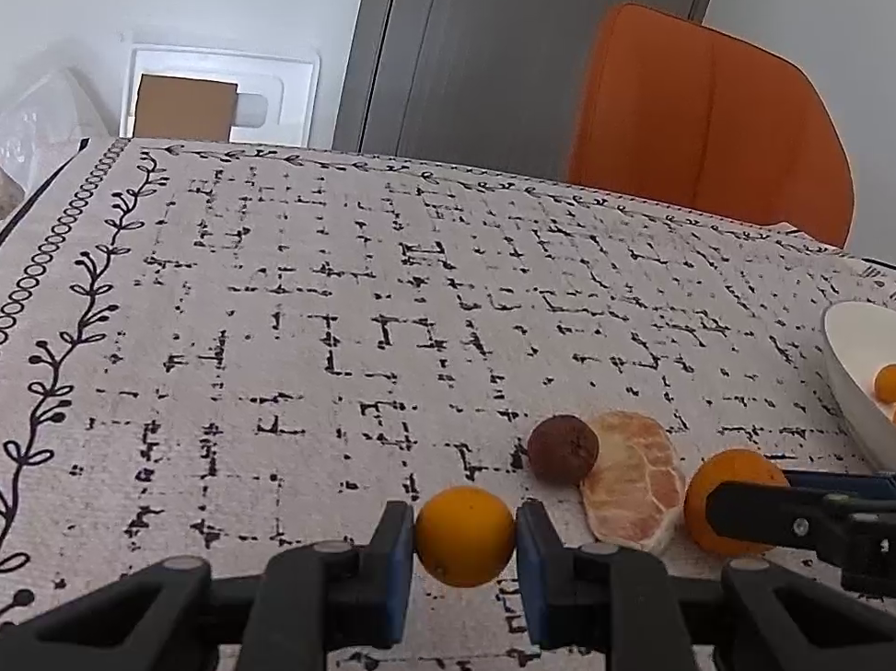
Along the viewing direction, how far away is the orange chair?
Roughly 83.8 cm.
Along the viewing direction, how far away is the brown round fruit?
Roughly 23.8 cm.
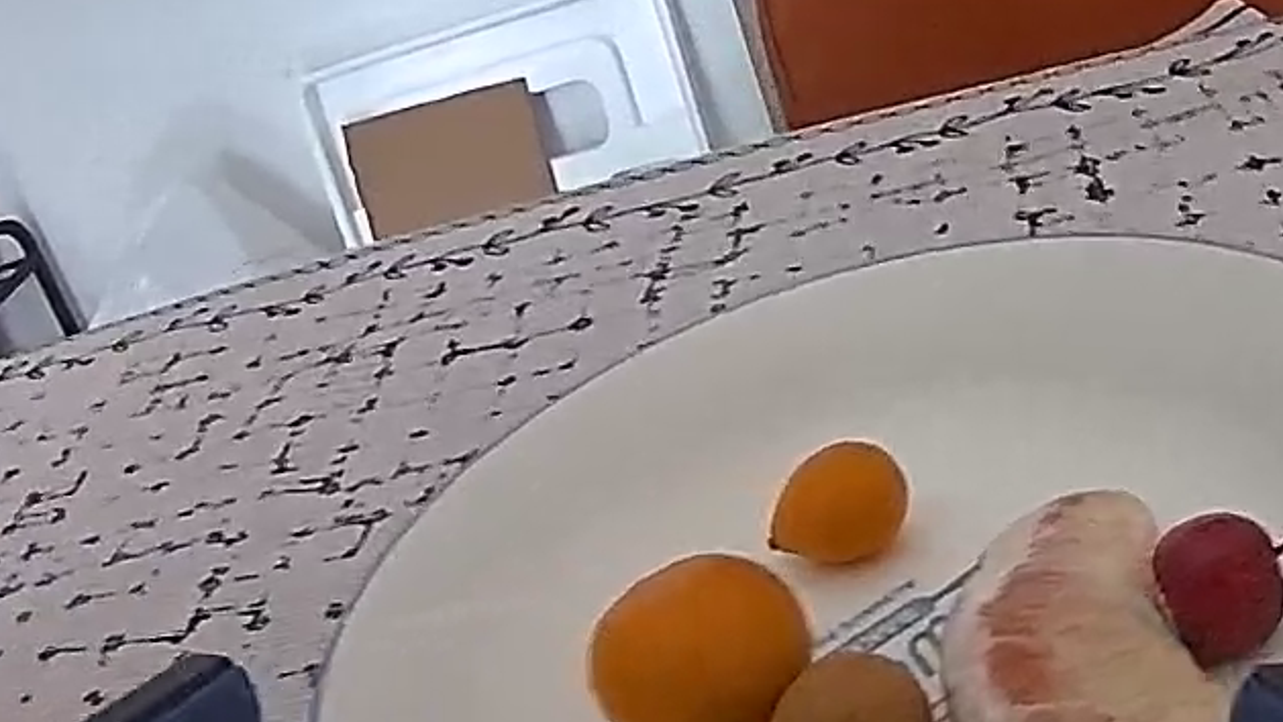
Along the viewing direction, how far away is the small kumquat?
Roughly 29.8 cm.
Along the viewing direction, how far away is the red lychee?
Roughly 23.9 cm.
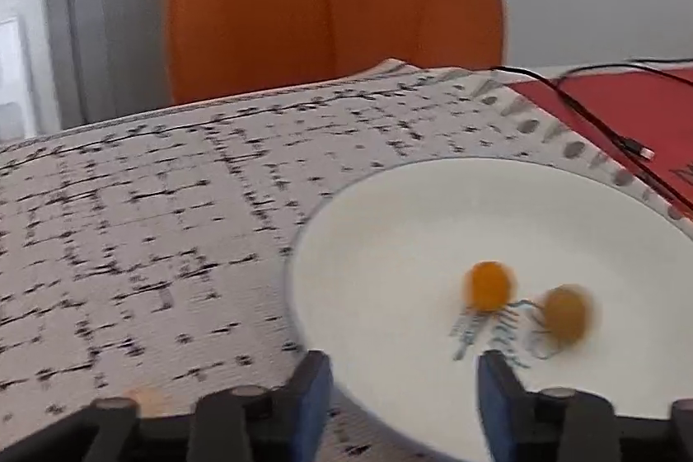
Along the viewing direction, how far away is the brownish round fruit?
Roughly 27.0 cm.
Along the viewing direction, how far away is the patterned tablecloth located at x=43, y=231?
Roughly 30.7 cm.
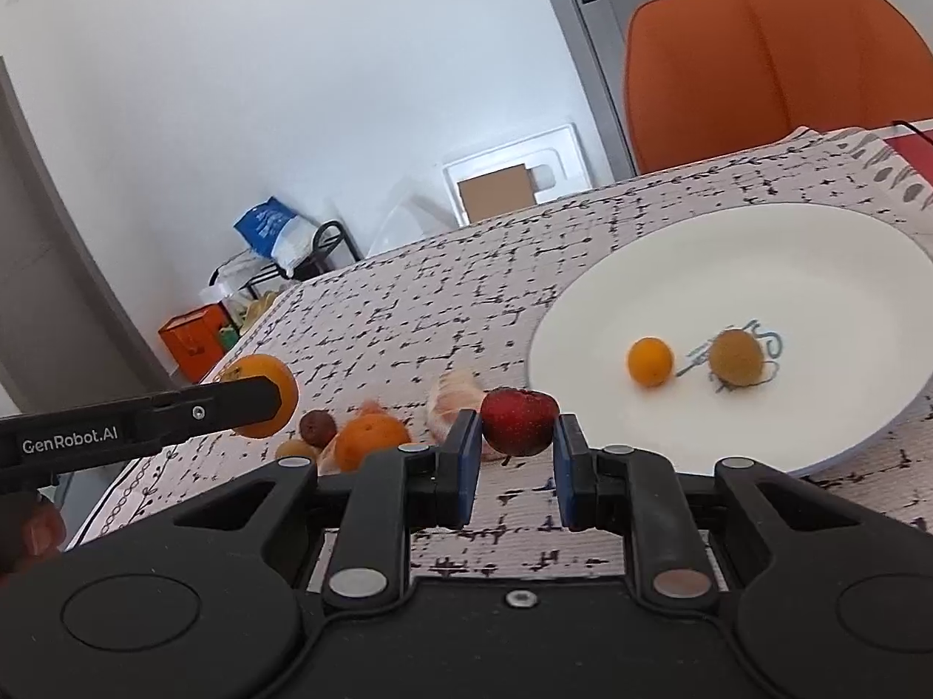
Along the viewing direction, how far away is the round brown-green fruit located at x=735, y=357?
Roughly 23.6 cm.
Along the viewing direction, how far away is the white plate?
Roughly 26.7 cm.
